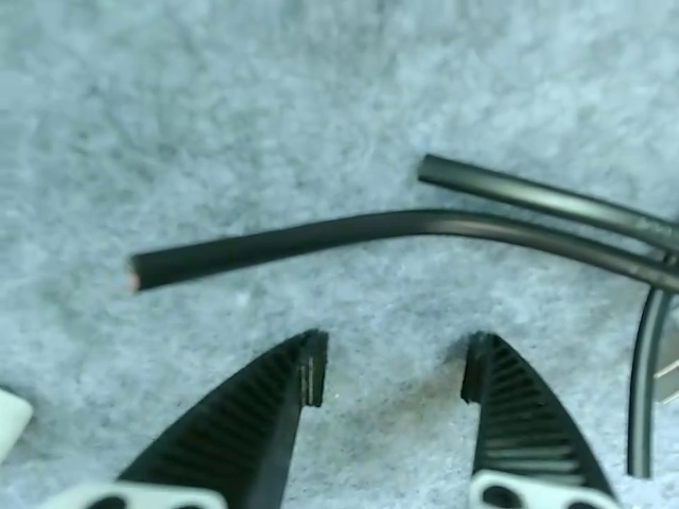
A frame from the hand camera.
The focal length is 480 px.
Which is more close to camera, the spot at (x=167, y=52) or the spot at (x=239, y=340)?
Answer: the spot at (x=167, y=52)
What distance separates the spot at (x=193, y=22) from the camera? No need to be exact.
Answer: 12 centimeters
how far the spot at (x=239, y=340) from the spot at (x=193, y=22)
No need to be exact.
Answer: 10 centimeters
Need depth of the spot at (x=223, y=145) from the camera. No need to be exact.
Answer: 14 centimeters
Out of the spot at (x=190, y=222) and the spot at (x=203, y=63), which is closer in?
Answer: the spot at (x=203, y=63)
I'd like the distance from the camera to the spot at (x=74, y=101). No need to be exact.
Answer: 13 centimeters
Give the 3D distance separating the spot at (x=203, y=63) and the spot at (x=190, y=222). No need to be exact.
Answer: 5 centimeters
